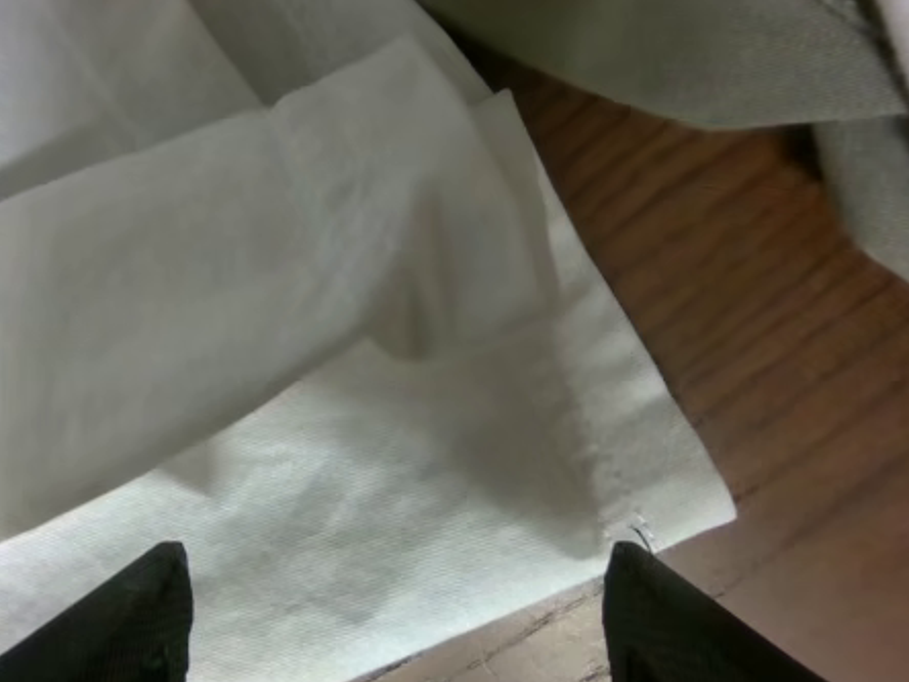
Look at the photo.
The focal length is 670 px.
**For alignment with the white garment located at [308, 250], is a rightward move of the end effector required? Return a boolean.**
False

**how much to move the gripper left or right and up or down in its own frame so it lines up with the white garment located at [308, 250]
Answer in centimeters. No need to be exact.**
1 left, 4 up

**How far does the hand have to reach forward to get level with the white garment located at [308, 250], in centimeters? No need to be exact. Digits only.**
3

